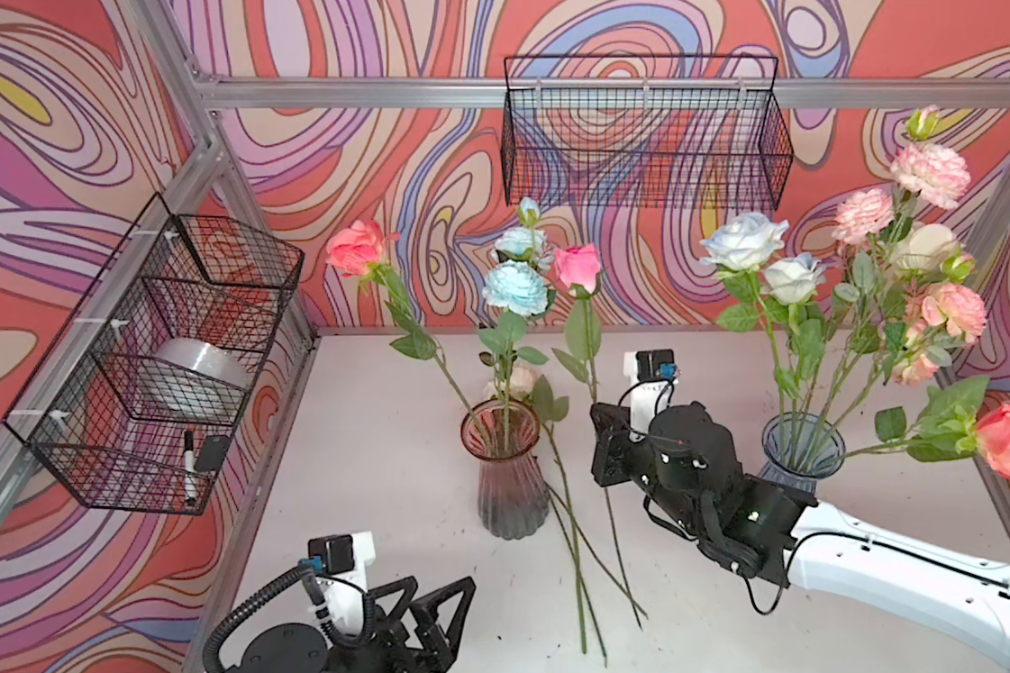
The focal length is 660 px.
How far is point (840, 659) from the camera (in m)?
0.84
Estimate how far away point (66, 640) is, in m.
0.70
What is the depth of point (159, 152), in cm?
86.0
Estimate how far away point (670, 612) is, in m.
0.90
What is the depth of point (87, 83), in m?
0.73
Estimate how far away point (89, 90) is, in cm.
74.0
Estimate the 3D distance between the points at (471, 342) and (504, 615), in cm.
37.6
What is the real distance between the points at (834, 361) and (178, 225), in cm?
83.6
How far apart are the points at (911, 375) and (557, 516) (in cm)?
51.0
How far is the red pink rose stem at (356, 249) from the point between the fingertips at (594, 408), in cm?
32.1
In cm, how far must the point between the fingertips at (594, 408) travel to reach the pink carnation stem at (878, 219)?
36.8
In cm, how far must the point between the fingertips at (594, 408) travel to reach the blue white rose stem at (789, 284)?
26.2
